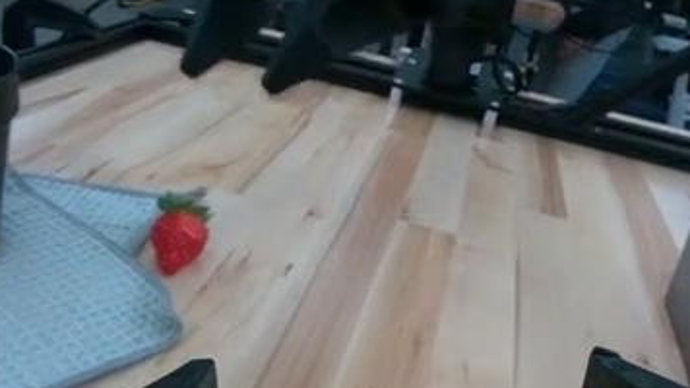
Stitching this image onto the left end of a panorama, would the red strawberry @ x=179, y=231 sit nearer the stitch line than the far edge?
no
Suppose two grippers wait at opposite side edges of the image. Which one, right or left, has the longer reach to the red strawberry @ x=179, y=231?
right
